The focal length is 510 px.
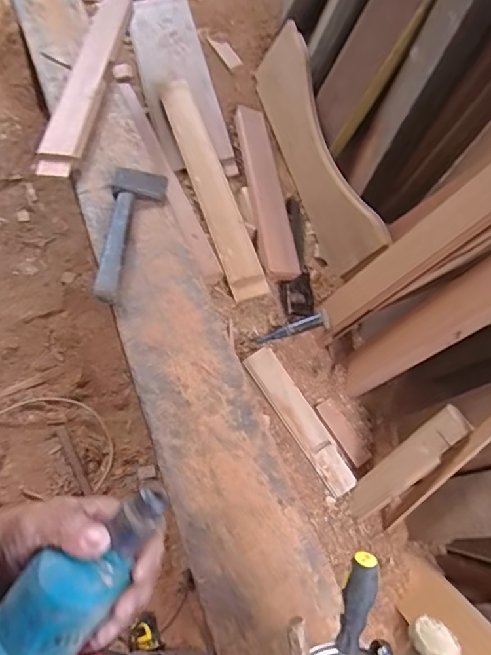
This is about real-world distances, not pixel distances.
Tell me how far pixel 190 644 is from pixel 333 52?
1471 millimetres

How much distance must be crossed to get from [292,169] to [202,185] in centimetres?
26.3

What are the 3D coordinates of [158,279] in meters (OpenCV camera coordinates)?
(-0.168, -0.092, 0.985)

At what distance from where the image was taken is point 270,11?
1539 millimetres

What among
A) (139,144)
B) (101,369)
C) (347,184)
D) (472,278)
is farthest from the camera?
(101,369)

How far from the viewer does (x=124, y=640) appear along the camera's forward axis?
1.182 m

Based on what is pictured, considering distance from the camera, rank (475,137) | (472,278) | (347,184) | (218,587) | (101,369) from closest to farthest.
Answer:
(218,587) → (472,278) → (475,137) → (347,184) → (101,369)

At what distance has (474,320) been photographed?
0.862m

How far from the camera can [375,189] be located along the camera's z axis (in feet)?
4.255

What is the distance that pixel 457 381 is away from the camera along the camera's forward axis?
3.361 ft

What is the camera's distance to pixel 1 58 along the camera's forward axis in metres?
2.272

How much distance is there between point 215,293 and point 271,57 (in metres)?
0.719

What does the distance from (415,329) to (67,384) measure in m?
1.032

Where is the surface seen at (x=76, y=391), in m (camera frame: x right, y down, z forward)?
(-0.502, 0.190, 1.529)

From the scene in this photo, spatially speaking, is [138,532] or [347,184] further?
[347,184]

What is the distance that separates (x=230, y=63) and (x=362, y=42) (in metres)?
0.476

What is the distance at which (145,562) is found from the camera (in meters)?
0.366

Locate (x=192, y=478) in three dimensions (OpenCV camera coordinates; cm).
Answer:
(-8.2, 23.2, 79.0)

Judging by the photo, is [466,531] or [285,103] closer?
[466,531]

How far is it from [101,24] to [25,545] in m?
1.341

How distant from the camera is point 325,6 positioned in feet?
4.427

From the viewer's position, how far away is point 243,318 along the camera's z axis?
1.246 m

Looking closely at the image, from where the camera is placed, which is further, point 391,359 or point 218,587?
point 391,359
